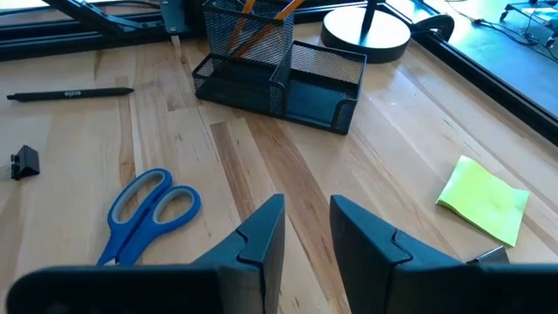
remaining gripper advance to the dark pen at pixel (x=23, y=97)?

Something like 260mm.

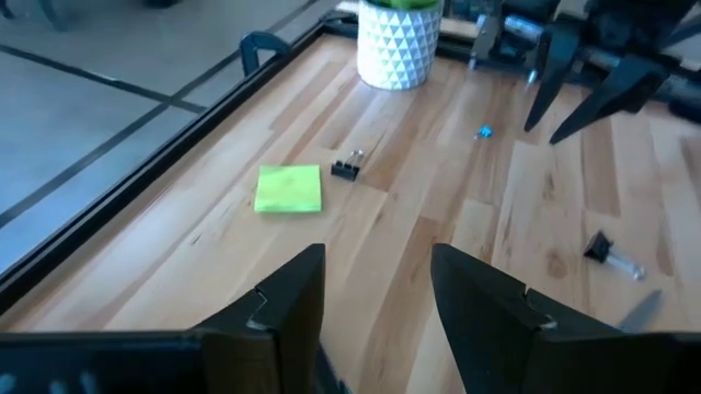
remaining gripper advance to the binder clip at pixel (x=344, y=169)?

Something like 342mm.

